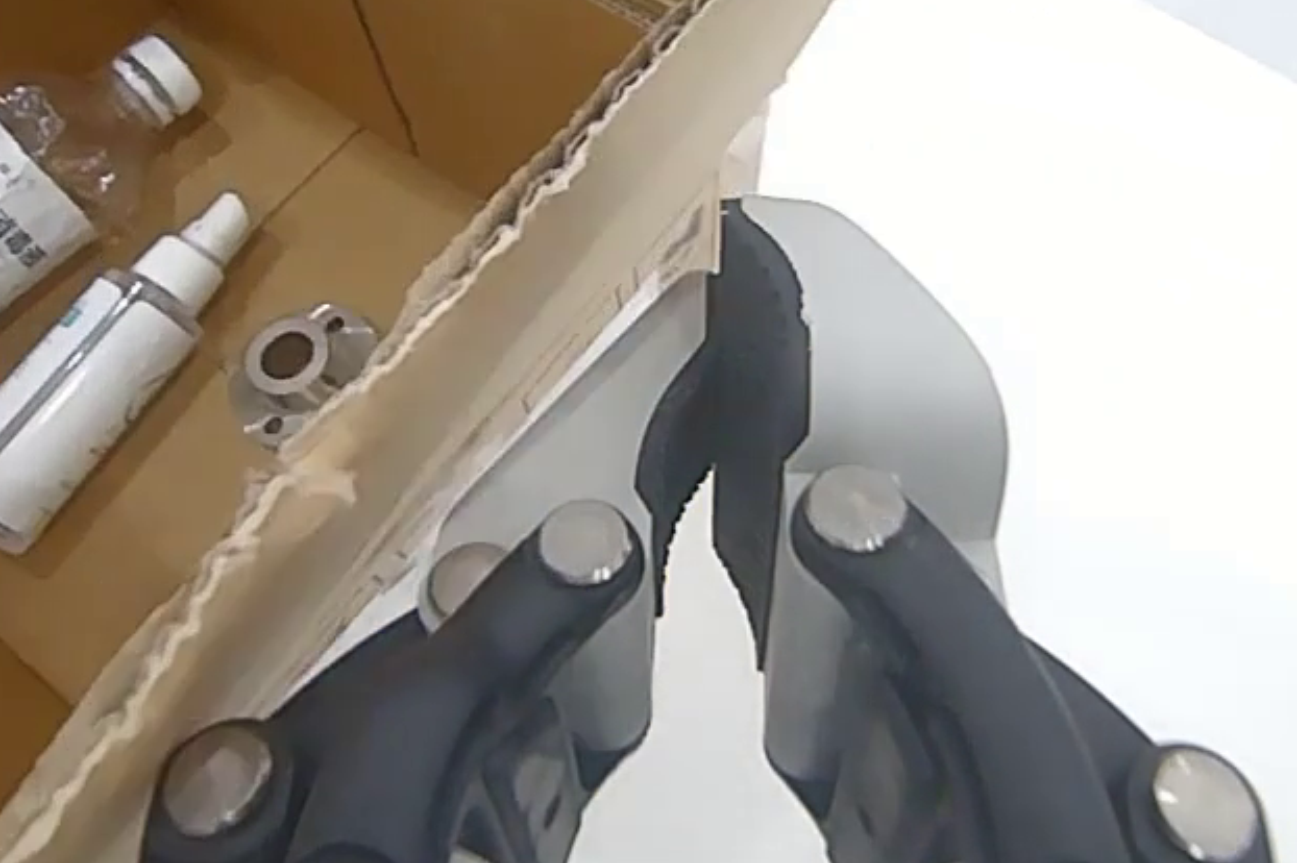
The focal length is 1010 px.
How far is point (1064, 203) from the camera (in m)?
0.411
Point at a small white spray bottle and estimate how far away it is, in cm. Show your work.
Pixel: (78, 388)
Edges: (56, 322), (146, 402)
Apparent size = sqrt((146 - 56)^2 + (402 - 322)^2) = 120 px
Actual size: about 3.9 cm
Depth = focal length * actual size / apparent size = 1010 * 3.9 / 120 = 32.8 cm
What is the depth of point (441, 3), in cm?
30.3
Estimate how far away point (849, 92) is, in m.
0.435
